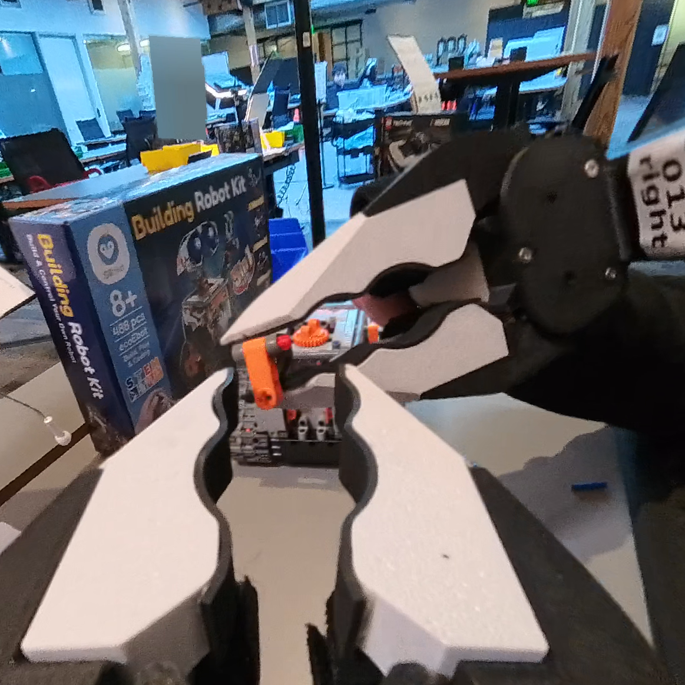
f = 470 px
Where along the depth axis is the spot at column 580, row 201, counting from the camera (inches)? 8 inches
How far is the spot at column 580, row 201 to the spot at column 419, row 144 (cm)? 185 centimetres
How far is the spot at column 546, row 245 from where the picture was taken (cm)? 20 centimetres
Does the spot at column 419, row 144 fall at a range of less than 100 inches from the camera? yes
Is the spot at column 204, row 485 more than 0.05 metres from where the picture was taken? yes
